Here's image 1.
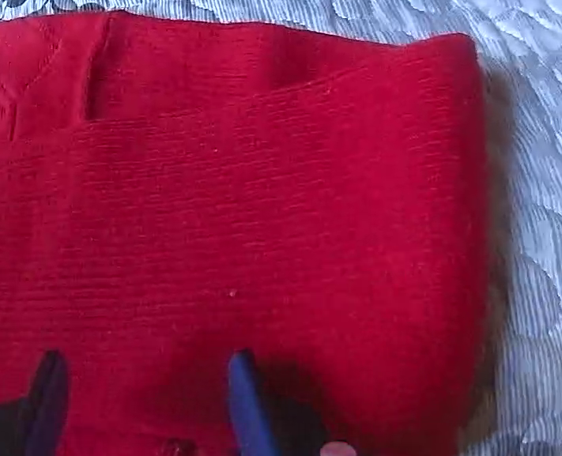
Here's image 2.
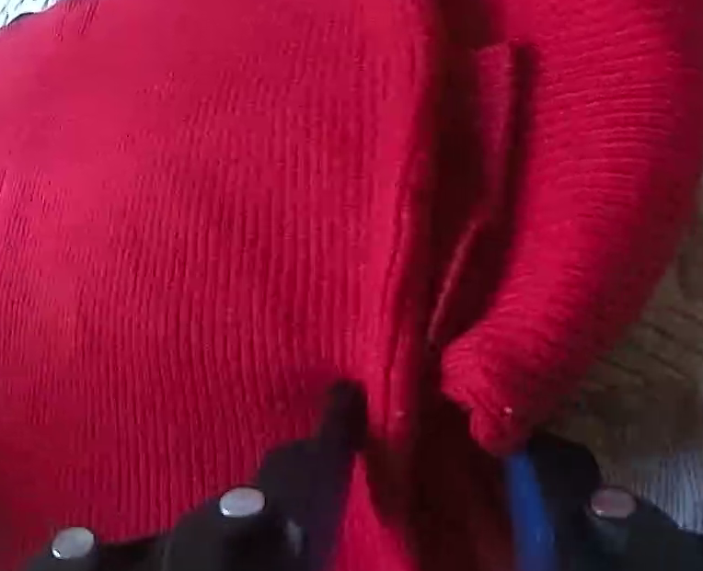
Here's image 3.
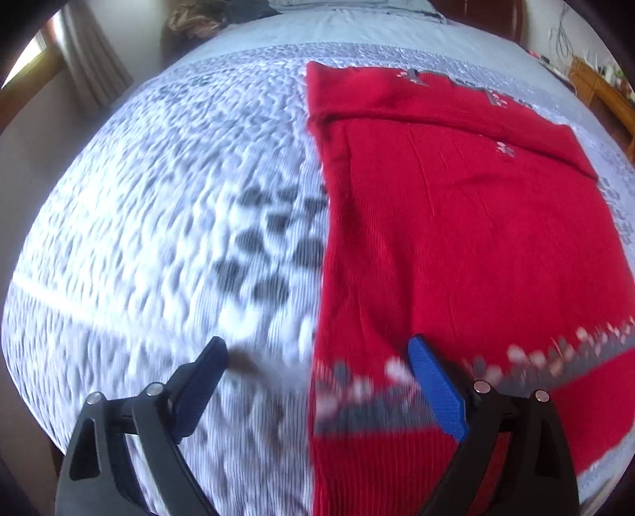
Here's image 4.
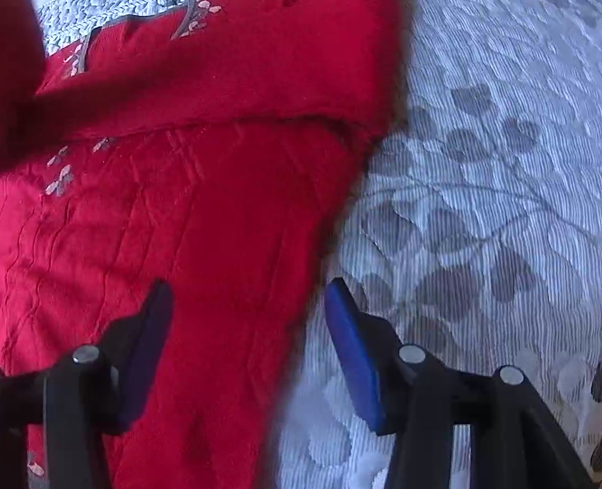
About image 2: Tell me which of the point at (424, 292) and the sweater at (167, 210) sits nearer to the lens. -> The point at (424, 292)
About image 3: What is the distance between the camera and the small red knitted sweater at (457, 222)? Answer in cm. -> 14.3 cm
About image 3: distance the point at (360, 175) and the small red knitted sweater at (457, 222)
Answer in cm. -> 7.6 cm
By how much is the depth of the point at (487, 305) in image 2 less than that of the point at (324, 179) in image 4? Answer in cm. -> 7.6 cm
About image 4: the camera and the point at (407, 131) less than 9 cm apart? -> No
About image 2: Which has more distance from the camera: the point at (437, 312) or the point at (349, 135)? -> The point at (349, 135)
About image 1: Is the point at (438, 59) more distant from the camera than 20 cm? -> No
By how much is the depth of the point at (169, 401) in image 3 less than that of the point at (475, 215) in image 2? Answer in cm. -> 5.1 cm
